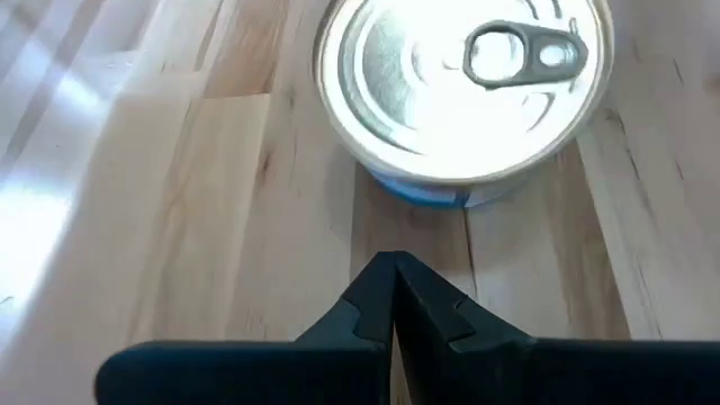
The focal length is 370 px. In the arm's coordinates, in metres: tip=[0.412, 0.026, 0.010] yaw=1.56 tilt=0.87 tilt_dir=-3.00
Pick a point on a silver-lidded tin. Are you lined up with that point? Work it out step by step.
Silver-lidded tin: pixel (461, 80)
Spot straight below the gripper: (401, 288)
Error right in the image ≈ 0.024 m
Error up in the image ≈ 0.044 m
Image right, in the arm's axes = (cos(yaw), sin(yaw)) = (cos(1.56), sin(1.56)) = (0.011, 1.000)
Image up, in the arm's axes = (-sin(yaw), cos(yaw)) = (-1.000, 0.011)
Move = error right * image right + error up * image up = 0.024 * (0.011, 1.000) + 0.044 * (-1.000, 0.011) = (-0.044, 0.024) m
New position = tip + move = (0.412, 0.026) + (-0.044, 0.024) = (0.368, 0.050) m
Length of the move = sqrt((-0.044)^2 + 0.024^2) = 0.050 m
Lined up (within 0.02 m)? 0.050 >= 0.02, so no
